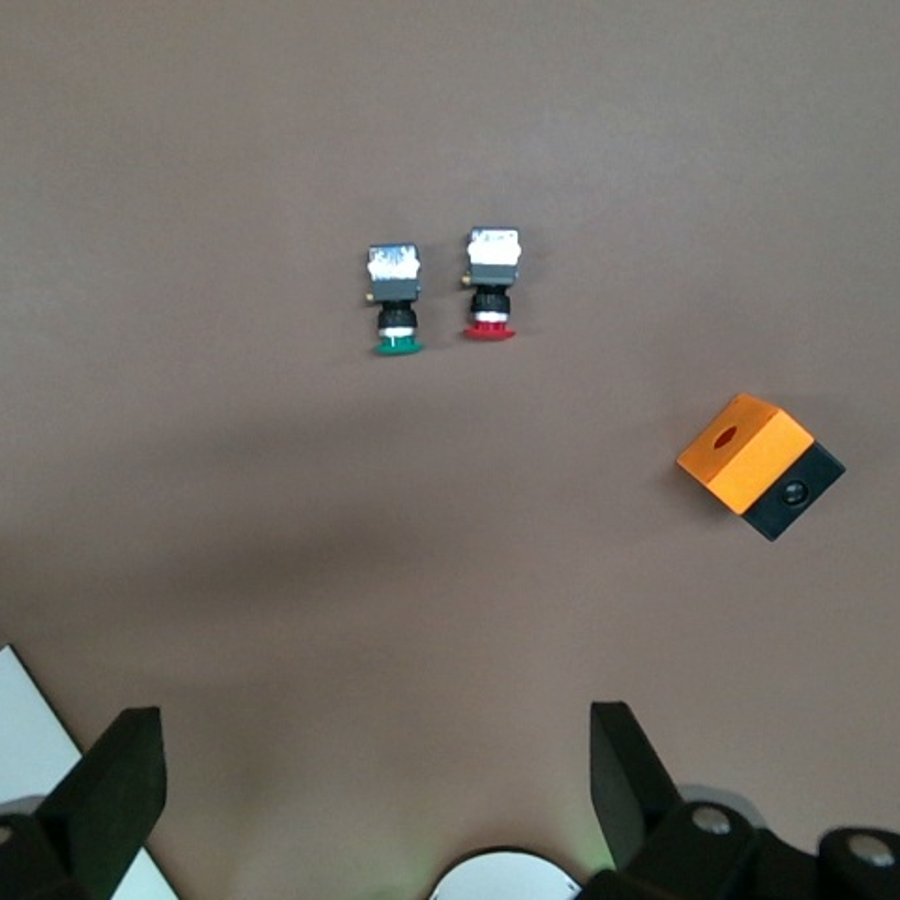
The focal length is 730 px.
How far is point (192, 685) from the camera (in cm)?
64.2
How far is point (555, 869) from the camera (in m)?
0.66
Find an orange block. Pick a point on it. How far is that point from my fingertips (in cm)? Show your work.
Where the fingertips would meet: pixel (378, 717), depth ≈ 16.4 cm
Orange block: pixel (752, 441), depth ≈ 49.3 cm
Ahead = object depth - fingertip depth = 49.3 - 16.4 = 32.9 cm
Right of the fingertips ≈ 23.3 cm
Down from the fingertips ≈ -6.8 cm
Total distance = √(ahead² + right² + down²) = √(32.9² + 23.3² + (-6.8)²) = 40.9 cm
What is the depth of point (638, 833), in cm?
11.7
